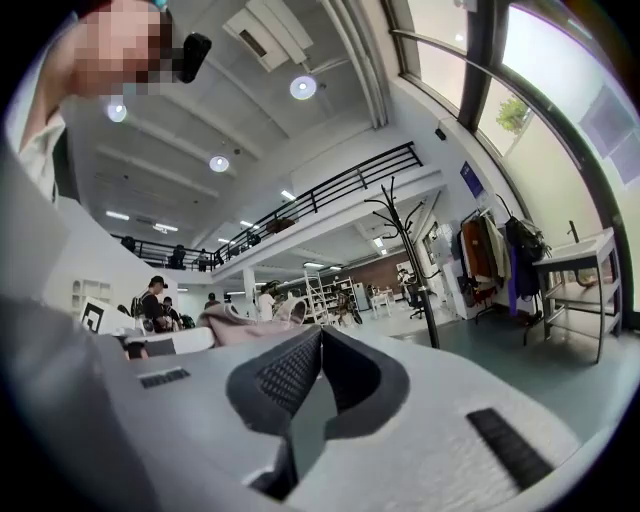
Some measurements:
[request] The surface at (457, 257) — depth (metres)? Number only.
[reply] 2.00
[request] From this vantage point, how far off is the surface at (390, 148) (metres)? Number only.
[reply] 2.95
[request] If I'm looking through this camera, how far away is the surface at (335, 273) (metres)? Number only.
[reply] 6.72
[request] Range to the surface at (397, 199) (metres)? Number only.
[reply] 2.55
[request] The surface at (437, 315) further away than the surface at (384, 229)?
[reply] No.
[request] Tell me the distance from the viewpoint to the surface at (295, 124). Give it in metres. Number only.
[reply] 3.77
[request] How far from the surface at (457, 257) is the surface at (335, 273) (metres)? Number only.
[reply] 5.07
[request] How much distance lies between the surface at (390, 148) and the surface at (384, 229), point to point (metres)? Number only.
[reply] 2.34
